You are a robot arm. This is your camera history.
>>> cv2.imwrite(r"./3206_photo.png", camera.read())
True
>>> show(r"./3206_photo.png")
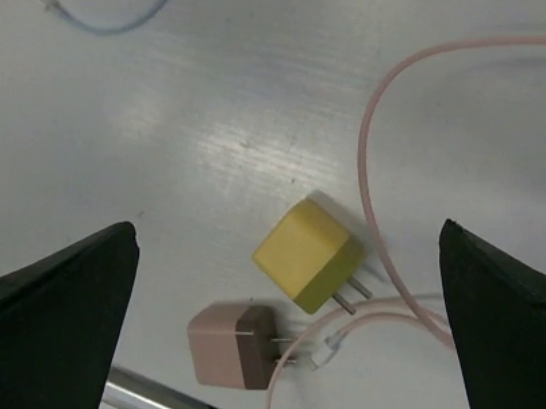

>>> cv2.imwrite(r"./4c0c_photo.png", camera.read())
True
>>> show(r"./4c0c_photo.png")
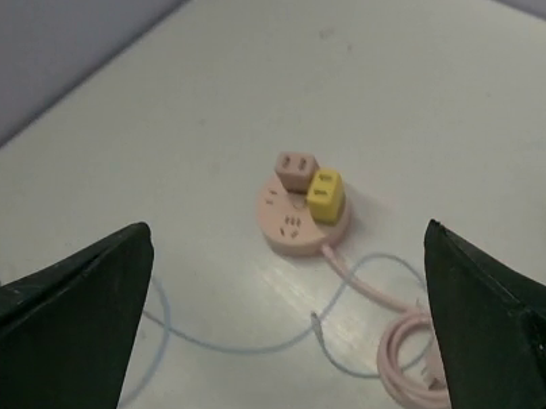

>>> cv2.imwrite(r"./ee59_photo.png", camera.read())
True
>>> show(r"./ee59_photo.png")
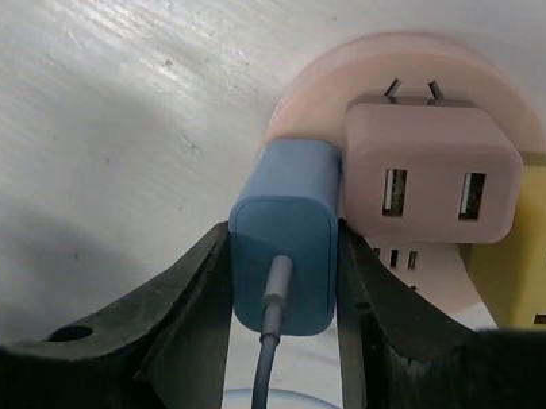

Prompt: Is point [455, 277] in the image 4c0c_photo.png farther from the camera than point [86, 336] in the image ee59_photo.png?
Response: Yes.

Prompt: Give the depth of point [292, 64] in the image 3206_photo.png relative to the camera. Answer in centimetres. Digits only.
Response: 27.3

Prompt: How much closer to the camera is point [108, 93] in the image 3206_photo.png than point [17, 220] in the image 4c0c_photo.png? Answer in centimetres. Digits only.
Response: 38.1

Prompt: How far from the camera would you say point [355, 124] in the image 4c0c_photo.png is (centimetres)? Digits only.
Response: 64.1

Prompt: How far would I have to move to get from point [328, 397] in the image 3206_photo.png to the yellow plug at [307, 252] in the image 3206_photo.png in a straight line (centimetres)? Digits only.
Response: 10.4

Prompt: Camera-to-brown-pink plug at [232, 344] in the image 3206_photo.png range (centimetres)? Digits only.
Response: 29.8

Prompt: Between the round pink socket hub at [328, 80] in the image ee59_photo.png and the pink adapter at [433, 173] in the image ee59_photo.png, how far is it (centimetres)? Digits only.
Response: 5.1

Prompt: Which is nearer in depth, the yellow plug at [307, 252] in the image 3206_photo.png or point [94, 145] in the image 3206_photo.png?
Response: yellow plug at [307, 252] in the image 3206_photo.png

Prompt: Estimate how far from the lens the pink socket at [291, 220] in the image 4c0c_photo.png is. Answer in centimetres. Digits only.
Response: 56.3

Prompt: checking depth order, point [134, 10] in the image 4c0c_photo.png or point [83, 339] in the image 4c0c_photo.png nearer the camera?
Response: point [83, 339] in the image 4c0c_photo.png

